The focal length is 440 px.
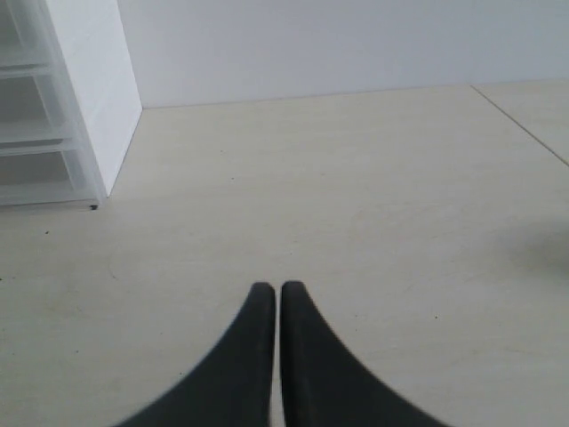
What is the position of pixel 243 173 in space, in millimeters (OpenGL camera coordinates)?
(-47, 26, -509)

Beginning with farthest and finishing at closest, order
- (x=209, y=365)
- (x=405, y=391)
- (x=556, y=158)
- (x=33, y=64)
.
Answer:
1. (x=556, y=158)
2. (x=33, y=64)
3. (x=405, y=391)
4. (x=209, y=365)

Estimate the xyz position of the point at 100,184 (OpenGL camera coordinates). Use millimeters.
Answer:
(-192, 12, -461)

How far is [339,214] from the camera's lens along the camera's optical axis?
1.433 feet

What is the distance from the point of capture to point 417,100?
660 mm

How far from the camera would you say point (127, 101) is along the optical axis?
22.94 inches

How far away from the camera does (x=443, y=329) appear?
1.056 ft

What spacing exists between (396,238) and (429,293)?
0.07m

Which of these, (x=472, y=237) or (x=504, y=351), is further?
(x=472, y=237)

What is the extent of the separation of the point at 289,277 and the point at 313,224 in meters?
0.07

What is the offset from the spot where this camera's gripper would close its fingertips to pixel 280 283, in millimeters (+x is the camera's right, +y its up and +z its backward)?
(-2, -41, -244)

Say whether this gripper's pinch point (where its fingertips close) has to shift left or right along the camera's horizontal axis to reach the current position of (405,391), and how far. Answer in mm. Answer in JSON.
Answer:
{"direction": "right", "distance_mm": 79}

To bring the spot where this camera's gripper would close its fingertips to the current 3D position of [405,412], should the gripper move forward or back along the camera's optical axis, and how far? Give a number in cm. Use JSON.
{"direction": "back", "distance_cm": 5.7}

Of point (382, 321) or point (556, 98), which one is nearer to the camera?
point (382, 321)

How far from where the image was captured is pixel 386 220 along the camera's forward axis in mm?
427

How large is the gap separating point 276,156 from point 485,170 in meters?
0.24

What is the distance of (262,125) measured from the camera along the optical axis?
610 mm

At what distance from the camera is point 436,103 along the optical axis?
2.119 feet

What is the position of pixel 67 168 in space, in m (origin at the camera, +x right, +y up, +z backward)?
(-0.216, 0.027, -0.442)

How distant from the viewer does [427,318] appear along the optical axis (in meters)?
0.33

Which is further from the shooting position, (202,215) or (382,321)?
(202,215)

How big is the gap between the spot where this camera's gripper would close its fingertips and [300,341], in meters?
0.04

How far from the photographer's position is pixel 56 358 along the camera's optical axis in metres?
0.32

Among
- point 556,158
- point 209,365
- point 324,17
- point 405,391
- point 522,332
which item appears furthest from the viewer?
point 324,17

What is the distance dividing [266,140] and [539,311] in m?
0.36

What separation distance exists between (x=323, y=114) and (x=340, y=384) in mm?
582

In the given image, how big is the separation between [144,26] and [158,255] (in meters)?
0.35
